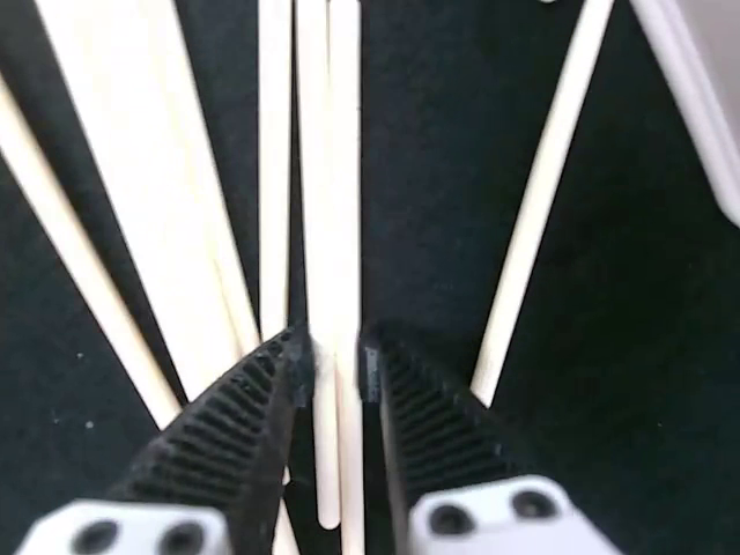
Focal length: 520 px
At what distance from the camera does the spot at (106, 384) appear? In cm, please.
11.5

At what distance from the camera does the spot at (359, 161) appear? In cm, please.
10.9

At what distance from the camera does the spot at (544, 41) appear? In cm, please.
10.7

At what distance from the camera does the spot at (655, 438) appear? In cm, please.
13.8

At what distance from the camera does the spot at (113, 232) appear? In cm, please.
10.7

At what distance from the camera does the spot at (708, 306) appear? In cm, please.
12.9

